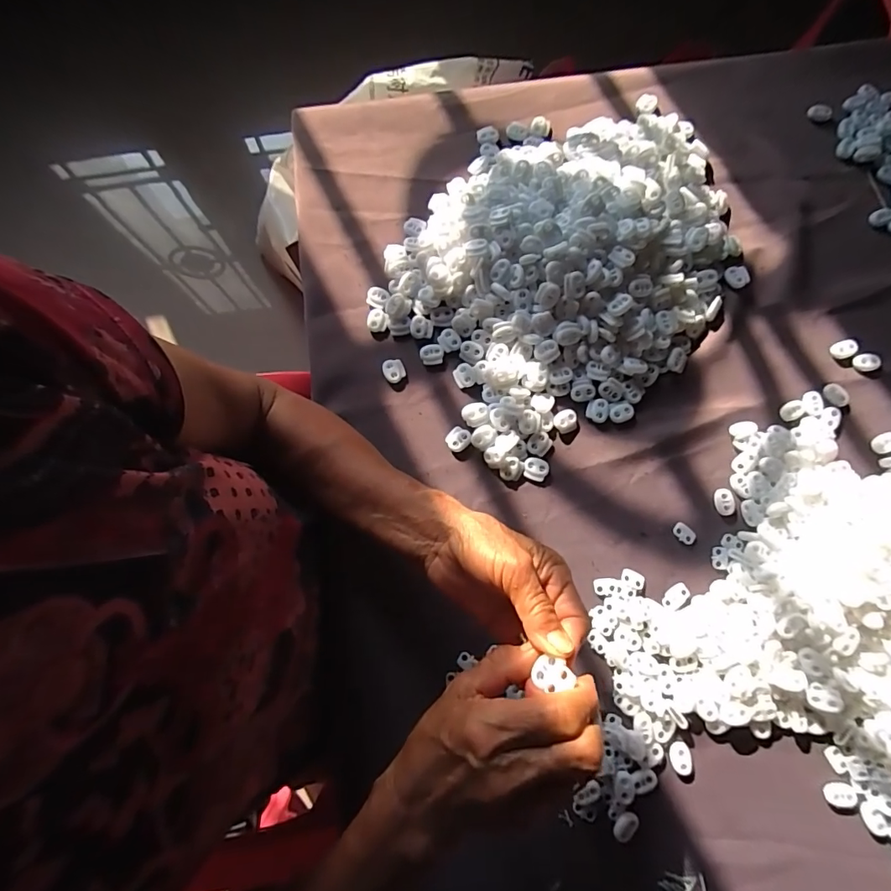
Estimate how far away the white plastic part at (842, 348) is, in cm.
43.4
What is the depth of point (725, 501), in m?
0.409
